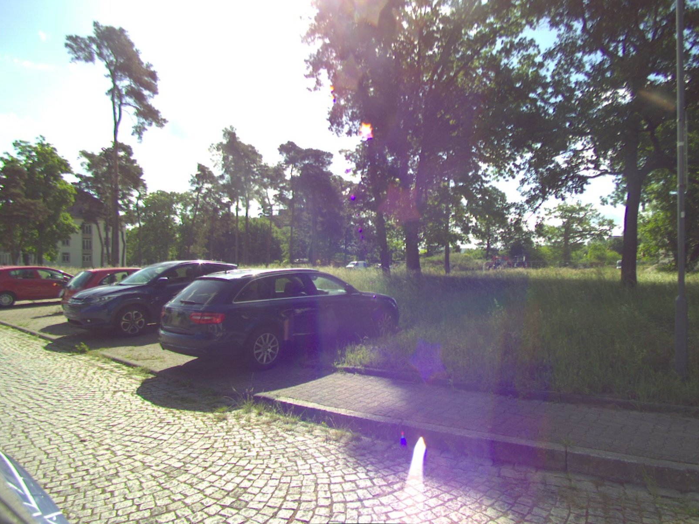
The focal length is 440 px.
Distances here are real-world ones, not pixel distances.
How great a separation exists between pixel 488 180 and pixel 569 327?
25955mm

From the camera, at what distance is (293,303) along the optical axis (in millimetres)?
6796

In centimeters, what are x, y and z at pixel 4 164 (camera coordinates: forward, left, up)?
(6161, 4746, 1310)

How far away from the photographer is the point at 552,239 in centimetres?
1894

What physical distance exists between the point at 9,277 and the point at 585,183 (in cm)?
2509

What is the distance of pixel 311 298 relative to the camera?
7.11 meters

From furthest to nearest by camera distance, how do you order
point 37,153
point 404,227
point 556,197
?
point 37,153, point 404,227, point 556,197

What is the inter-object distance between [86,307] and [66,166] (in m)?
67.8

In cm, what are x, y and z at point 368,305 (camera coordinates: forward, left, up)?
(802, -37, -77)

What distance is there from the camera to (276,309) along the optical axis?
6.53 m

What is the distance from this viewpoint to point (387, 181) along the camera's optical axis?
94.0 ft

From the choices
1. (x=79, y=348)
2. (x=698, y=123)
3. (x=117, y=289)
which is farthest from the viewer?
(x=117, y=289)

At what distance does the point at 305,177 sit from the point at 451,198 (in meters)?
36.8

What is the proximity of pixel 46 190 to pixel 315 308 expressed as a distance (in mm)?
69775

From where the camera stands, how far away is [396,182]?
31220 millimetres

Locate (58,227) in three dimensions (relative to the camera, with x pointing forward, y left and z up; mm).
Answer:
(62838, 40945, 4749)

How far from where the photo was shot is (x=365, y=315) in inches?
311

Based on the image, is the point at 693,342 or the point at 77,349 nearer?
the point at 693,342

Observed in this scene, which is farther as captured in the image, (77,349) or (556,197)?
(556,197)

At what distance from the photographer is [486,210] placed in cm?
3079

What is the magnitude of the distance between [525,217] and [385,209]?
10801mm

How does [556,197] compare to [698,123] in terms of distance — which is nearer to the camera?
[698,123]

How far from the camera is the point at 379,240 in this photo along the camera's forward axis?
2855 cm
